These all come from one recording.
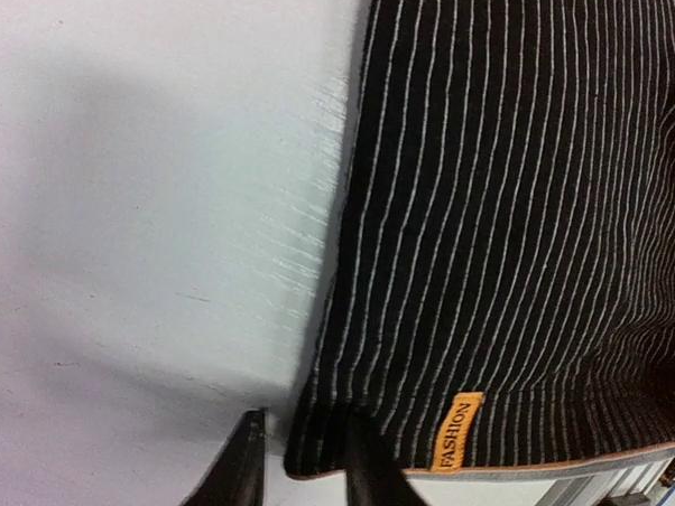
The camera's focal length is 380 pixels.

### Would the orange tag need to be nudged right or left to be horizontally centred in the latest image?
left

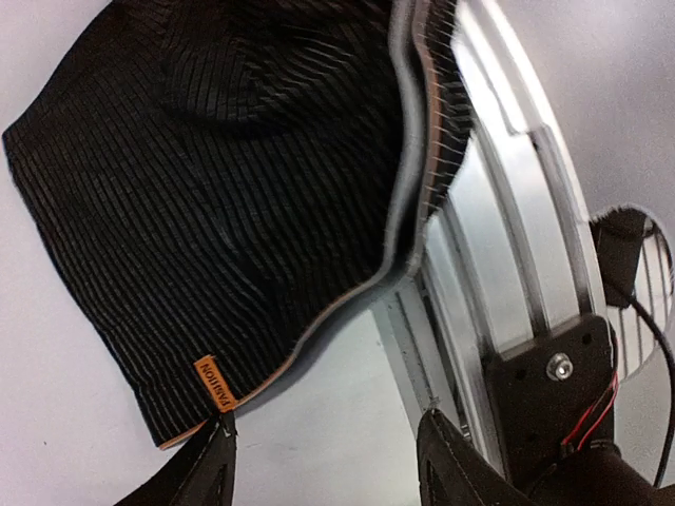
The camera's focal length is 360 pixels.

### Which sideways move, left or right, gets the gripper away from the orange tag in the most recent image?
right

